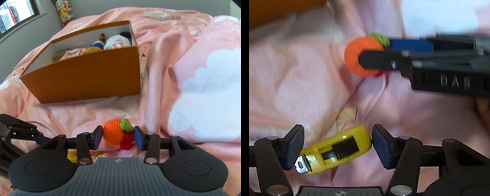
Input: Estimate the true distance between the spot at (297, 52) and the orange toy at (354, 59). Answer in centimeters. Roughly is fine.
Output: 6
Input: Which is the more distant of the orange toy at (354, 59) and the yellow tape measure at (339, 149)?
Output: orange toy
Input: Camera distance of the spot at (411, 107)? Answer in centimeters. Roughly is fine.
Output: 23
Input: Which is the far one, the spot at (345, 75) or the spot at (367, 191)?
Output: spot at (345, 75)
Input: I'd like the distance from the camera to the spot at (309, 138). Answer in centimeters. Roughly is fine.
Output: 18
